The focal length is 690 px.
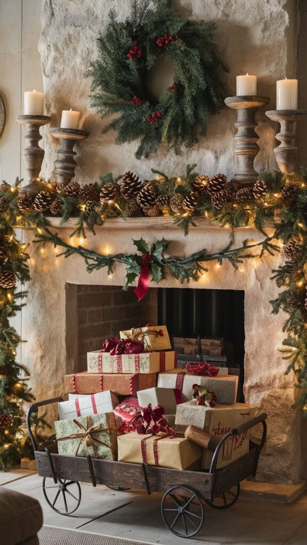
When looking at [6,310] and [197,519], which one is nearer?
[197,519]

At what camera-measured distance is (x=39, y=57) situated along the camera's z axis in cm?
480

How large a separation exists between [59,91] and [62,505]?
260 centimetres

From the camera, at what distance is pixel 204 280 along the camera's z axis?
13.3 feet

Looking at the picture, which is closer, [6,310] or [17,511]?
[17,511]

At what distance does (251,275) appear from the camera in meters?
3.97

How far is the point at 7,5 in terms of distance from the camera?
492 cm

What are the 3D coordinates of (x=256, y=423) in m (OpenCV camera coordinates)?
(0.54, 0.79, 3.60)

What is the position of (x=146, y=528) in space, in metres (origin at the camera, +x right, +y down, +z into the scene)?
(-0.03, 1.27, 3.43)

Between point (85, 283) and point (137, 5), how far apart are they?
1.78 m

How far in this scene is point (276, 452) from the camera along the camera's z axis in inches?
155

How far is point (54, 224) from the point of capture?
436 cm

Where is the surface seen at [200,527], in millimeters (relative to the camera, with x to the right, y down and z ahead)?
(220, 1202, 3248)

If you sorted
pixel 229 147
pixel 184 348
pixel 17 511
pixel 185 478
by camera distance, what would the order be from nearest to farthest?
pixel 17 511, pixel 185 478, pixel 229 147, pixel 184 348

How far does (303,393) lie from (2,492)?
2003 mm

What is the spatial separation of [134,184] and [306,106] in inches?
43.4

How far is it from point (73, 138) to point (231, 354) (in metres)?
1.84

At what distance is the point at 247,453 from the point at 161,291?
1.85m

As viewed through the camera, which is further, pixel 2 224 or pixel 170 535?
pixel 2 224

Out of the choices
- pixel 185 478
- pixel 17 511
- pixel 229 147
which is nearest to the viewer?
pixel 17 511

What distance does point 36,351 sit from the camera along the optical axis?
4.62 metres

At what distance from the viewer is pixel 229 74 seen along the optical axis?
4062 mm

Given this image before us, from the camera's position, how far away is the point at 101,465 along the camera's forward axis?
3482 millimetres
